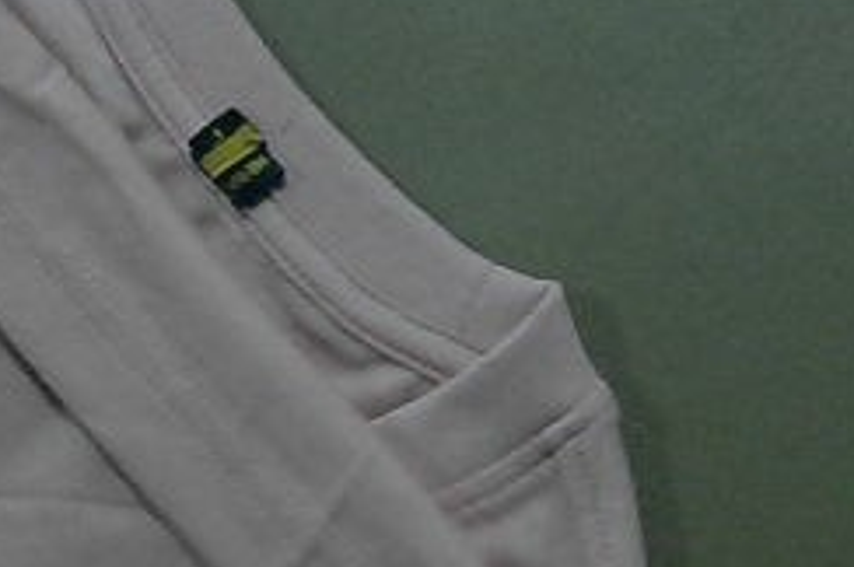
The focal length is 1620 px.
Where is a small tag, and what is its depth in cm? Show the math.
Position in the image: (236, 159)
Edge pixels: (211, 125), (264, 195)
Apparent size = √((264 - 211)² + (195 - 125)²) = 88 px
Physical size ≈ 1.6 cm
Depth = focal length × physical size / apparent size = 1620 × 1.6 / 88 = 29.5 cm
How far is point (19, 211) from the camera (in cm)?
29.8
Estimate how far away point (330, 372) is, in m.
0.287
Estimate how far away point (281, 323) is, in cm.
29.0
